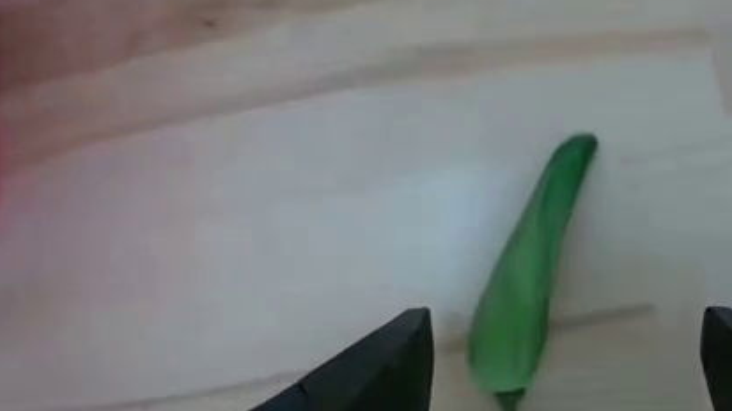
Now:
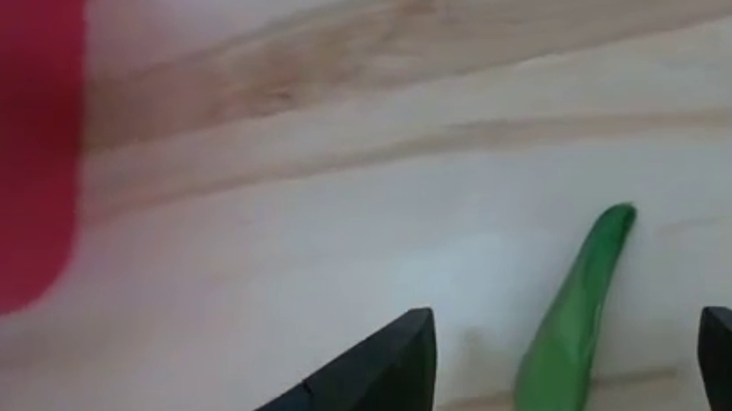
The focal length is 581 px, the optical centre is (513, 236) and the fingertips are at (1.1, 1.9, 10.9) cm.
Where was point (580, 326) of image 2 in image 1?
[536, 268]
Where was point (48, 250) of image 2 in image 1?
out of view
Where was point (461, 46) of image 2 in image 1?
out of view
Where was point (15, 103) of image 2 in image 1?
out of view
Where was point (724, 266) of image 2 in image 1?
[692, 198]
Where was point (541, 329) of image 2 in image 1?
[496, 273]
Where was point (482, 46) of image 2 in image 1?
out of view
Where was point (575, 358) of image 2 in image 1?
[531, 301]
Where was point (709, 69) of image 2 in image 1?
out of view
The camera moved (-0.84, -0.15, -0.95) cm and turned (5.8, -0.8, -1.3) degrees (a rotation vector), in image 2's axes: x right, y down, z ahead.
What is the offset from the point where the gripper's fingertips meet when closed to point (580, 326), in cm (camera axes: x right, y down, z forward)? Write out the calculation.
Same point in image 1: (536, 268)
Lens distortion: small
Corrected for the turn = (536, 268) rotated by (-5.8, 0.8, 1.3) degrees = (543, 328)
Shift in x = 543 - 580 = -37 px
Pixels from centre = 543 - 513 = 30 px
Depth = (focal length * move right - pixels from centre * move ahead) / shift = (581 * (-0.84) - 30 * (-0.95)) / (-37) = (-488.04 - (-28.5)) / (-37) = -459.54 / (-37) = 12.4 cm
Right of the camera = (x - centre x) * depth / focal length = (580 - 513) * 12.4 / 581 = 1.4 cm
Down from the camera = (y - centre y) * depth / focal length = (326 - 236) * 12.4 / 581 = 1.9 cm
Offset = (right, down, depth) - fingertips = (1.4, 1.9, 12.4) - (1.1, 1.9, 10.9) = (0.3, 0.0, 1.5) cm
Between the fingers? maybe
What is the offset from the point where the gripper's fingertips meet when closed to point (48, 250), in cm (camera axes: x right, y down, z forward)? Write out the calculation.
Same point in image 1: out of view, so can't triangulate
Estimated depth: about 14.1 cm
Right of the camera: about -11.5 cm
Down from the camera: about 0.3 cm
Offset = (right, down, depth) - fingertips = (-11.5, 0.3, 14.1) - (1.1, 1.9, 10.9) = (-12.6, -1.6, 3.2) cm
Between the fingers? no
